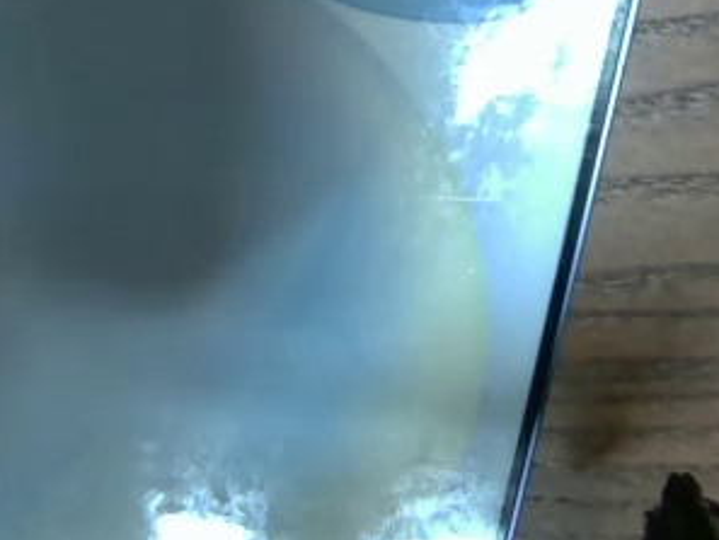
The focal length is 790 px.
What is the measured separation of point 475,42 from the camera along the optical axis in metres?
0.084

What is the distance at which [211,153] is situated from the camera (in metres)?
0.086

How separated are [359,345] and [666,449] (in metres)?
0.048

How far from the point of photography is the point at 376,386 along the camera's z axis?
9.6 centimetres

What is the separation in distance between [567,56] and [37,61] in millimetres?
57

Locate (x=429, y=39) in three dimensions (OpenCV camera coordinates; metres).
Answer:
(0.007, -0.024, 0.084)

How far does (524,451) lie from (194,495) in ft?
0.137

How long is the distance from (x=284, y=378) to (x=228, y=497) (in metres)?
0.018

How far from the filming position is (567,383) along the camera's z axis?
108 mm

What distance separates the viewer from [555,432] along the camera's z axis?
0.110m

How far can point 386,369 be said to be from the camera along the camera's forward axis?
0.095 m

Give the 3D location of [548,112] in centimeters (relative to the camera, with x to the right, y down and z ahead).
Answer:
(2.0, -1.7, 8.7)

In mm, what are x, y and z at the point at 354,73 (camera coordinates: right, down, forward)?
(-1, -21, 85)

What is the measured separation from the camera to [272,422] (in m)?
0.097

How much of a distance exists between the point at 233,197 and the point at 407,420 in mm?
35

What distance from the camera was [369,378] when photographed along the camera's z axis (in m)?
0.096

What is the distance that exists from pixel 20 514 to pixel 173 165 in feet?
0.167

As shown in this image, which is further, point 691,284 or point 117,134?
point 691,284

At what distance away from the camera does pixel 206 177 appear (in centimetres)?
8.7
